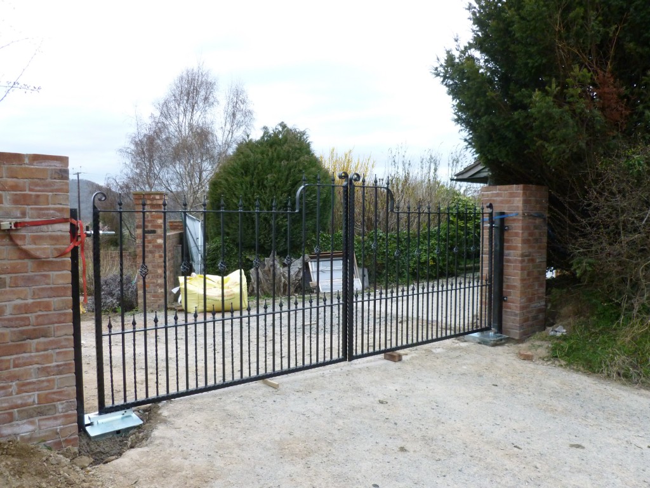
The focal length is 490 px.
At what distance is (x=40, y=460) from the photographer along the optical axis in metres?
2.71

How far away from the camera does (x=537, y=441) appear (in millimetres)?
3303

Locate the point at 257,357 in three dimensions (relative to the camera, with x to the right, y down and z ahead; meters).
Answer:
(-0.58, 0.96, 4.15)

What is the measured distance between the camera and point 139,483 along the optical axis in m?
2.69

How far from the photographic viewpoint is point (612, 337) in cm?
498

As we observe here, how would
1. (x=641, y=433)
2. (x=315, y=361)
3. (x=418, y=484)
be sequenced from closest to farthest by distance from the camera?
1. (x=418, y=484)
2. (x=641, y=433)
3. (x=315, y=361)

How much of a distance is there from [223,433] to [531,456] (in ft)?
6.67

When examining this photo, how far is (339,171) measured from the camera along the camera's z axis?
15984 millimetres

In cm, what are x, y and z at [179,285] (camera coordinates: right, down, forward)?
(-267, 76, 891)

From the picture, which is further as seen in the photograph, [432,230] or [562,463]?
[432,230]

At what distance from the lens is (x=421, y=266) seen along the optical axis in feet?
37.4

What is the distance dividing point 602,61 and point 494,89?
1.10 m

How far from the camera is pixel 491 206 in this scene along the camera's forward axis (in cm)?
571

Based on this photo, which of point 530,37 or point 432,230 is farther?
point 432,230

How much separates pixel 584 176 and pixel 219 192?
7.44 m

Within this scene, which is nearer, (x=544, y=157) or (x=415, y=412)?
(x=415, y=412)

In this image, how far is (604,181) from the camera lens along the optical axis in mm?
4914

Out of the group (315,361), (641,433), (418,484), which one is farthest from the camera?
(315,361)

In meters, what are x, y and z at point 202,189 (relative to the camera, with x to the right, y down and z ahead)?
(-5.17, -2.29, 20.59)

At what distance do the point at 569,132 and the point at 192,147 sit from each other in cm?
1788

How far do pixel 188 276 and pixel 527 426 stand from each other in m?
7.37

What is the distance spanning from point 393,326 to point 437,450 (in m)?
3.80

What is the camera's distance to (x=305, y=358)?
5141 mm
